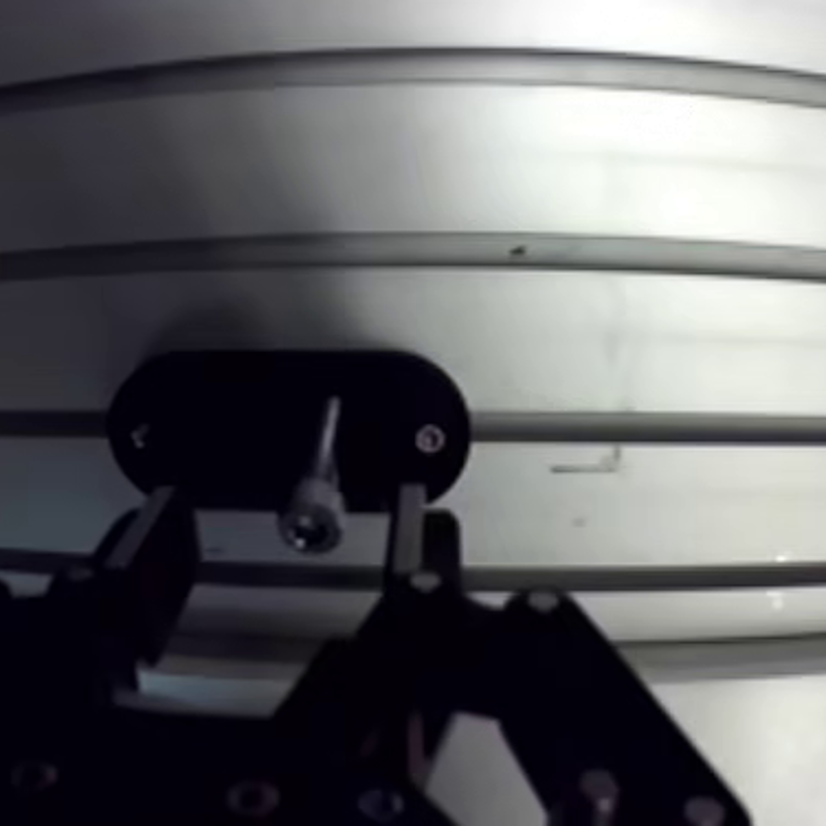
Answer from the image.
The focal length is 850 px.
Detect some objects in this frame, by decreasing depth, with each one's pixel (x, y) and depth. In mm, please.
1. silver metal bolt: [429, 438], 228 mm
2. black oval plate: [229, 429], 228 mm
3. silver metal bolt: [313, 521], 192 mm
4. silver metal bolt: [29, 776], 79 mm

